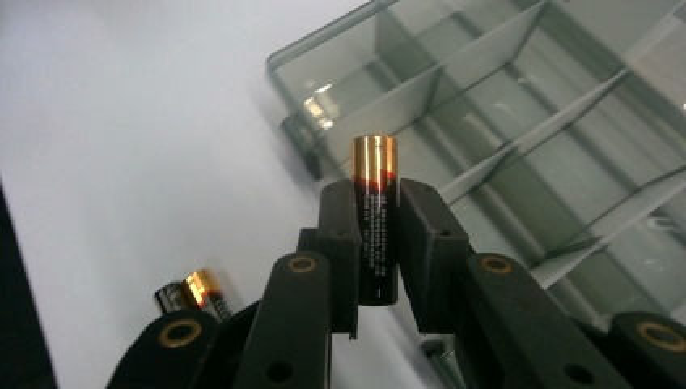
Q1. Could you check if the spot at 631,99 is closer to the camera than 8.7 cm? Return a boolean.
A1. false

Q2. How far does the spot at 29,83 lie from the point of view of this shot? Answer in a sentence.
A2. The camera is 22.5 cm from the spot at 29,83.

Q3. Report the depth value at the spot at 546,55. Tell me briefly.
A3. Around 20.0 cm.

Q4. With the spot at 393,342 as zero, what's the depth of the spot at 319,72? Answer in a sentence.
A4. The gap is 2.8 cm.

